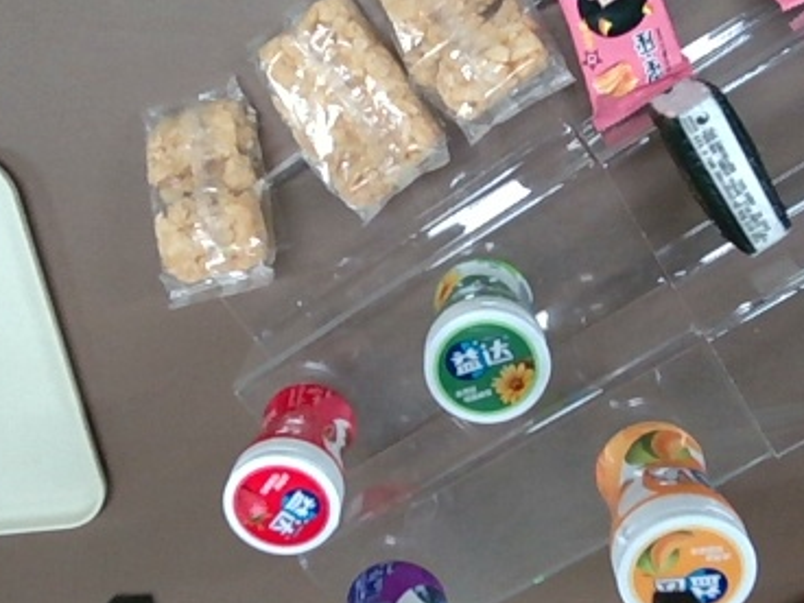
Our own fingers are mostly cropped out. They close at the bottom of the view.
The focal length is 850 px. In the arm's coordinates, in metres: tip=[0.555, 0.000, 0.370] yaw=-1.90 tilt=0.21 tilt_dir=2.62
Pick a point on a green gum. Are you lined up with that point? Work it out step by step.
Green gum: at (488, 359)
Going straight down, the gripper lands at: (475, 198)
Gap right in the picture ≈ 0.010 m
Gap up in the picture ≈ -0.039 m
Picture right, in the arm's axes = (cos(yaw), sin(yaw)) = (cos(-1.90), sin(-1.90)) = (-0.323, -0.946)
Picture up, in the arm's axes = (-sin(yaw), cos(yaw)) = (0.946, -0.323)
Move = gap right * picture right + gap up * picture up = 0.010 * (-0.323, -0.946) + (-0.039) * (0.946, -0.323) = (-0.040, 0.003) m
Goal = tip + move = (0.555, 0.000) + (-0.040, 0.003) = (0.515, 0.003) m
Distance to move = sqrt((-0.040)^2 + 0.003^2) = 0.040 m
Lined up (within 0.02 m)? 0.040 >= 0.02, so no
